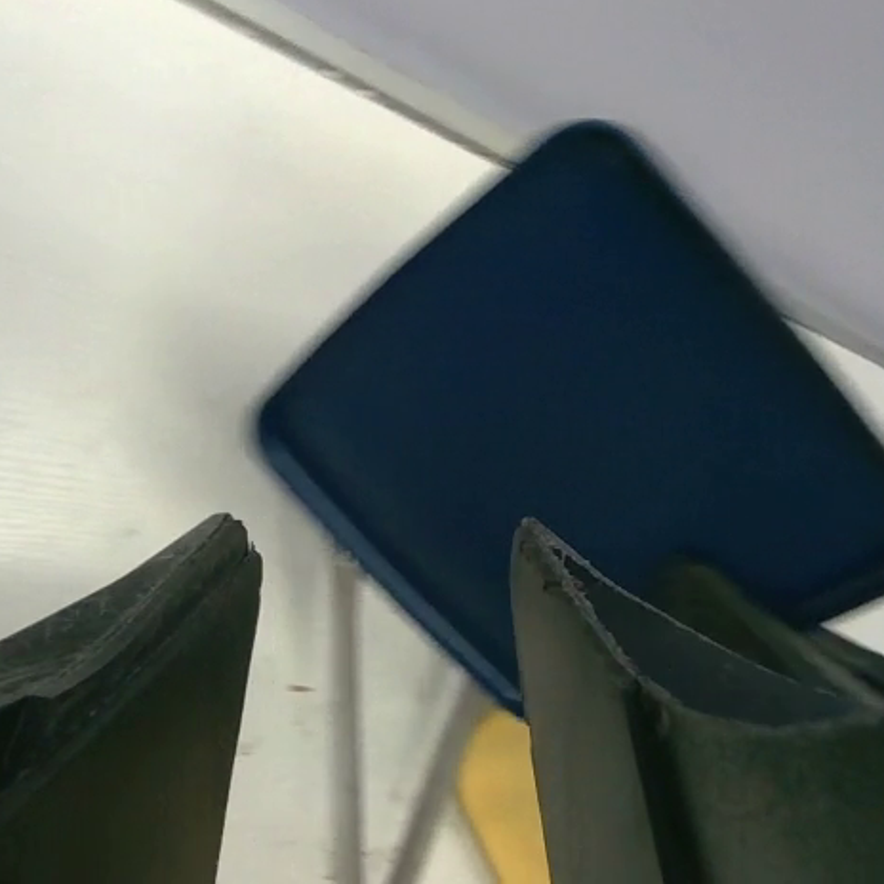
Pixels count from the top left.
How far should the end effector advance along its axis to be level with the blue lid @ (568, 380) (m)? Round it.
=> 0.11
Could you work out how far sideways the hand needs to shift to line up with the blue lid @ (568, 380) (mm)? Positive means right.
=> +58
